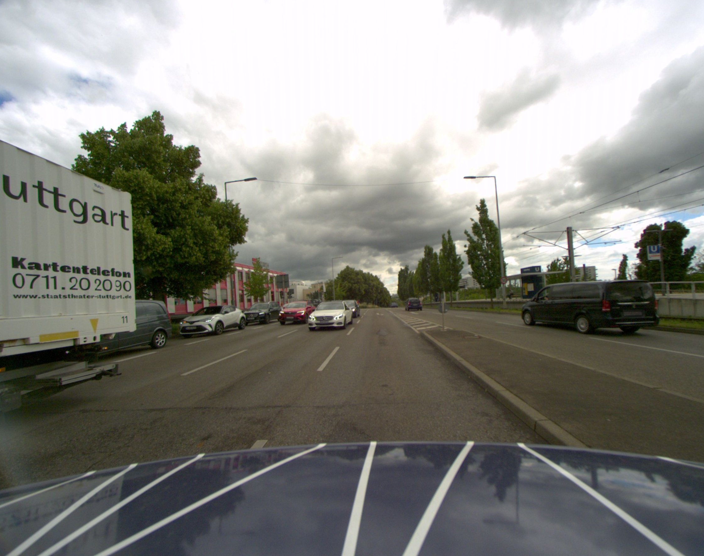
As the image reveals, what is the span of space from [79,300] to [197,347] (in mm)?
7150

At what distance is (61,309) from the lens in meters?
4.56

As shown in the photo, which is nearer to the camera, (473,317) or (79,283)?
(79,283)

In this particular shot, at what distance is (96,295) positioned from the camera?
200 inches

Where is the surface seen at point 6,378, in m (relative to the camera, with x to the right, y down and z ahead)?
(-5.03, 1.49, 4.56)

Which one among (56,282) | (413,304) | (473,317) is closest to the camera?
(56,282)

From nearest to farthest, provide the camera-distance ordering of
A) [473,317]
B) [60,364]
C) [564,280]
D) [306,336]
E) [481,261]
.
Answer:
[60,364], [306,336], [473,317], [481,261], [564,280]

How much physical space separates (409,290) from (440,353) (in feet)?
205

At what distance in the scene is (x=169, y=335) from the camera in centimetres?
1152

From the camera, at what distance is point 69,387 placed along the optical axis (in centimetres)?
458

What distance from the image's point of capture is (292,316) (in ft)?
62.4

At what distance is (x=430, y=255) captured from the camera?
155ft

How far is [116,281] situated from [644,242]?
188 feet

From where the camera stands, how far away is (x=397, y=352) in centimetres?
846

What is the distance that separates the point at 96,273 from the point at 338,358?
5.32 meters

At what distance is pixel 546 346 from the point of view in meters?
8.08

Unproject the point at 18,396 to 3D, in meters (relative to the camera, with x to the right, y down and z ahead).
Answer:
(-4.77, 1.74, 4.45)

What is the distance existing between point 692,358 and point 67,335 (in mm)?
12181

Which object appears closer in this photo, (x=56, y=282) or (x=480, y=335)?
(x=56, y=282)

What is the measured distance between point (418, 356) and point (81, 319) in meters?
6.84

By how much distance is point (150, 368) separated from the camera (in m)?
7.96

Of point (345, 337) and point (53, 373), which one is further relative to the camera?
point (345, 337)

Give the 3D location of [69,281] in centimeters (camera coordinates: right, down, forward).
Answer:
(-420, 7, 470)
